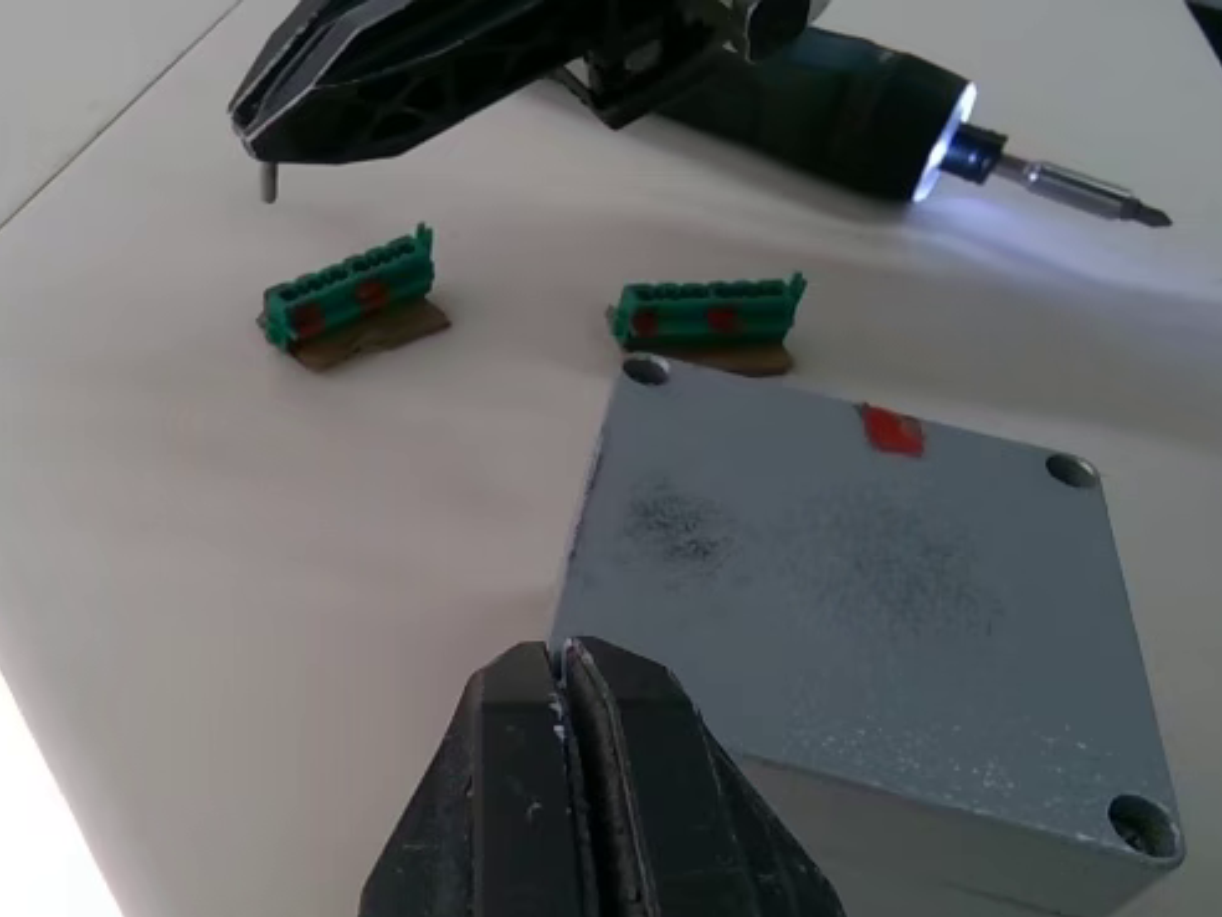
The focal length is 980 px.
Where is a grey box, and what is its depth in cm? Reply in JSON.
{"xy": [892, 627], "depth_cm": 12.2}
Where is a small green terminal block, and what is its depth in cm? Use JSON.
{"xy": [391, 274], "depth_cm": 23.1}
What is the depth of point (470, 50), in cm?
18.7
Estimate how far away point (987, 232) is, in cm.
29.0
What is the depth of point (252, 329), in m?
0.239
